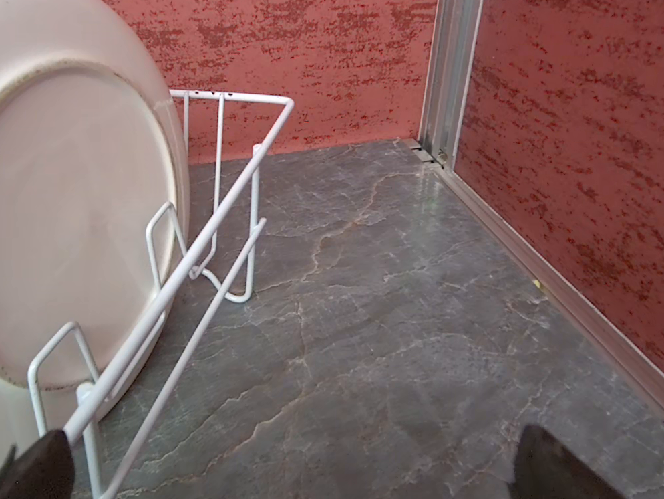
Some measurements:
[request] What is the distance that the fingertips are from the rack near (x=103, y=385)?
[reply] Estimated at 0.06 m.
